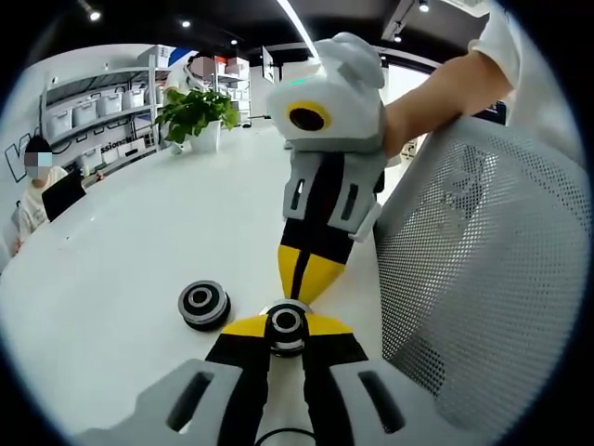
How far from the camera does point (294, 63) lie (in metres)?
4.254

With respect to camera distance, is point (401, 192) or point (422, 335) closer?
point (422, 335)

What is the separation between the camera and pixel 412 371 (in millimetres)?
97

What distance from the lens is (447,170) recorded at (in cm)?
15.6

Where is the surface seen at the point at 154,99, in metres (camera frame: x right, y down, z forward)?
(-1.668, -1.514, 1.548)

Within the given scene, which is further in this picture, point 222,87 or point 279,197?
point 222,87

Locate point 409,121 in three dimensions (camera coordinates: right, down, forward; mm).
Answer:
(131, -117, 169)

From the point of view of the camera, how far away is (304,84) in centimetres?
8.9

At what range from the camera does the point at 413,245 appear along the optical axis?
6.87 inches

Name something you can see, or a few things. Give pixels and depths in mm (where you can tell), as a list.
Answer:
- grey mesh chair [483, 280]
- potted plant [196, 111]: 592 mm

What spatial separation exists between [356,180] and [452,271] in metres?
0.114

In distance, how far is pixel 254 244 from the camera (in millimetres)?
220

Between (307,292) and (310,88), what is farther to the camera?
(307,292)

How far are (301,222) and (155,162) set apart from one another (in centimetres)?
88.5

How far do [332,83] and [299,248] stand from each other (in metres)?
0.114

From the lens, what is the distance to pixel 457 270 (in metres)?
0.118

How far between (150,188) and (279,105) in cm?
47.2

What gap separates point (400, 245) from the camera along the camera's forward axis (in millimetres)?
192
